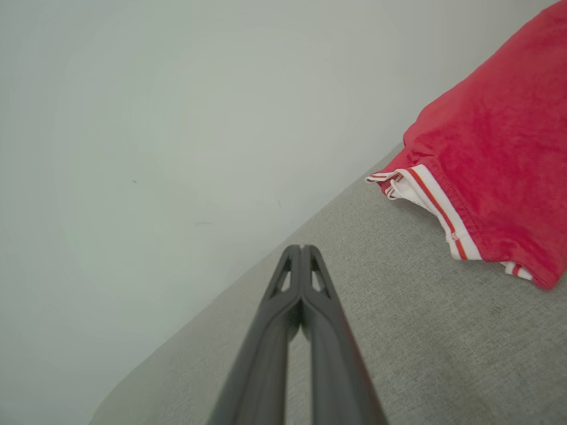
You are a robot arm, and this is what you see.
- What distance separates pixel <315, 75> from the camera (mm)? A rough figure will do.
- about 576 mm
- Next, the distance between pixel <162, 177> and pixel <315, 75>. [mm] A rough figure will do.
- about 378 mm
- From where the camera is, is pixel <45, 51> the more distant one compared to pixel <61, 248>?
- no
